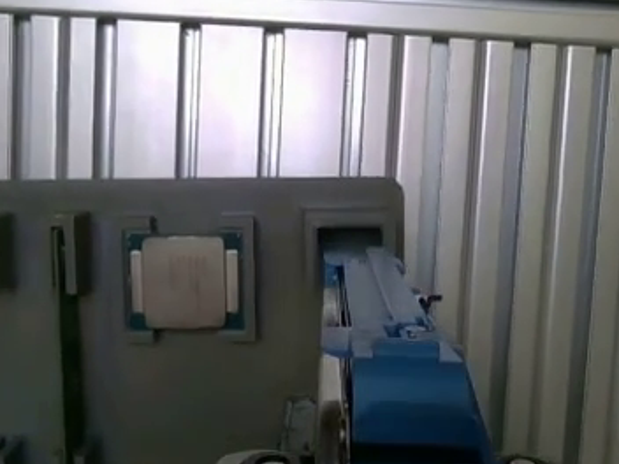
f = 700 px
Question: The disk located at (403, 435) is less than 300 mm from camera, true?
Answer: yes

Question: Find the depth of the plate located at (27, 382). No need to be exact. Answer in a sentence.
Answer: In camera coordinates, the plate located at (27, 382) has a depth of 338 mm.

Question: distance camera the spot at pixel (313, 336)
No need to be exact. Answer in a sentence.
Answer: The image puts the spot at pixel (313, 336) at a depth of 336 mm.

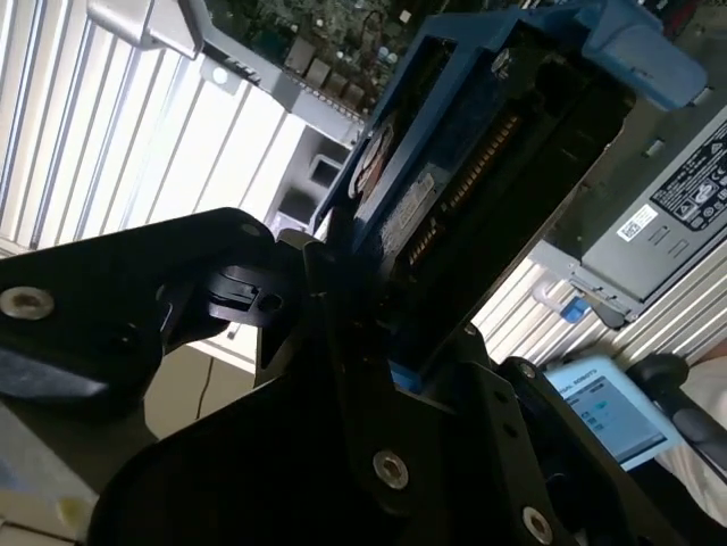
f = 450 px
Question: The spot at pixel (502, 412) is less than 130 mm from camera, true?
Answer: yes

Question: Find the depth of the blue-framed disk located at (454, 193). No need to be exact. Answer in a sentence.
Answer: In camera coordinates, the blue-framed disk located at (454, 193) has a depth of 99 mm.

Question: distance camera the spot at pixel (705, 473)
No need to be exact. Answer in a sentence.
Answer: The image puts the spot at pixel (705, 473) at a depth of 813 mm.

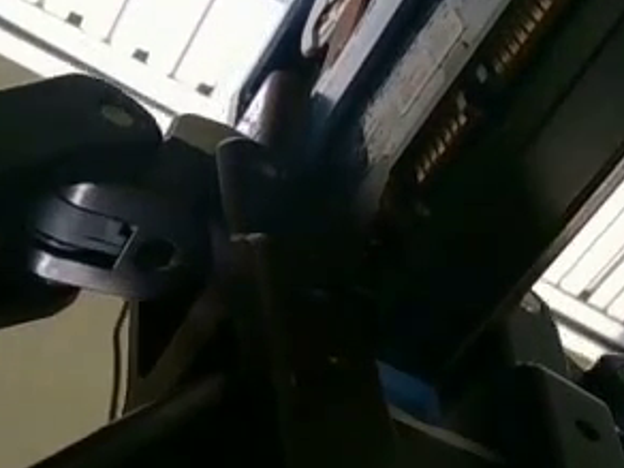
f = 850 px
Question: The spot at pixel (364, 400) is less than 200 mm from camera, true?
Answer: yes

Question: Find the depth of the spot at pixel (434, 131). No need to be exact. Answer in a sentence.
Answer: In camera coordinates, the spot at pixel (434, 131) has a depth of 104 mm.

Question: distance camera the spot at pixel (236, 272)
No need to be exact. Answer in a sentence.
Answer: The image puts the spot at pixel (236, 272) at a depth of 95 mm.

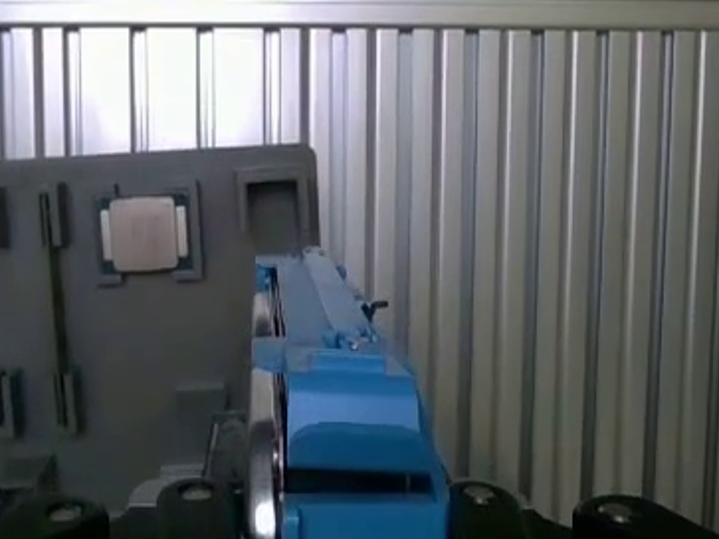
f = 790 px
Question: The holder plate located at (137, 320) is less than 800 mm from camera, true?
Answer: yes

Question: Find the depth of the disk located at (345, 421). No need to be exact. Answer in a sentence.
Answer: In camera coordinates, the disk located at (345, 421) has a depth of 115 mm.

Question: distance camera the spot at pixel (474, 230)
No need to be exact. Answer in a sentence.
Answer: The image puts the spot at pixel (474, 230) at a depth of 488 mm.

